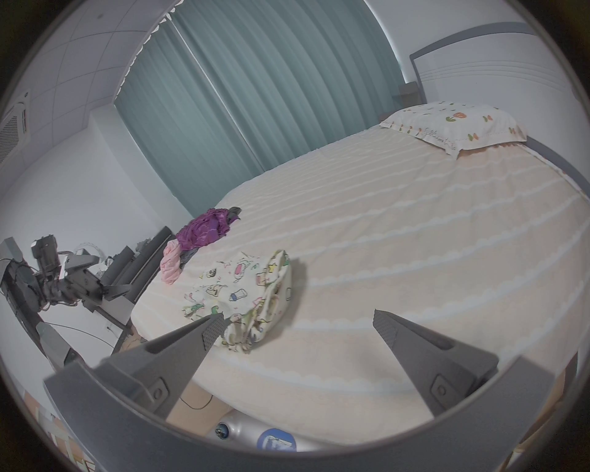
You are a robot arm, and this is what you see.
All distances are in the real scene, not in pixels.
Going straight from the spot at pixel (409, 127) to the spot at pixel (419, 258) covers 730mm.
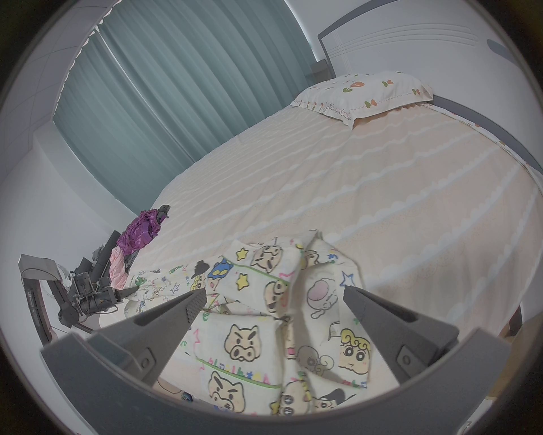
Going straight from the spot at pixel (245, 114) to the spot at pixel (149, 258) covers 1445mm.
